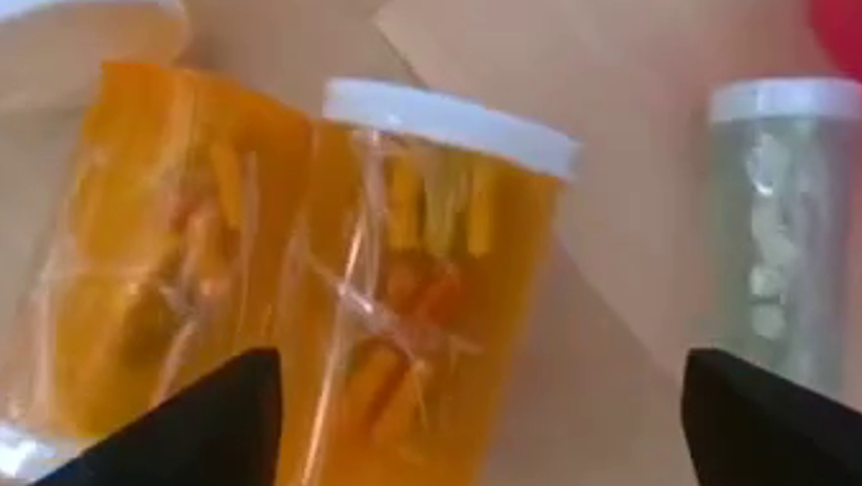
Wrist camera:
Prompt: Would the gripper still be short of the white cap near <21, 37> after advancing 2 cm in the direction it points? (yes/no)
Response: yes

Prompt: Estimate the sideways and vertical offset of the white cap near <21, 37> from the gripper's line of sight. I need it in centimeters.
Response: left 7.6 and up 3.9

